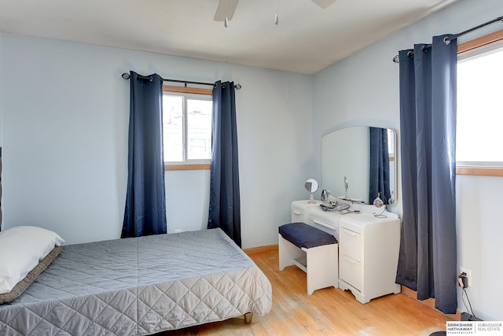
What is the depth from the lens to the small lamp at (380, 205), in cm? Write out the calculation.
Edge pixels: (378, 192), (381, 218)
True size across the view ≈ 24.6 cm
Apparent size = √((381 − 378)² + (218 − 192)²) = 26 px
Focal length ≈ 260 px
Depth = focal length × true size / apparent size = 260 × 24.6 / 26 = 246.0 cm
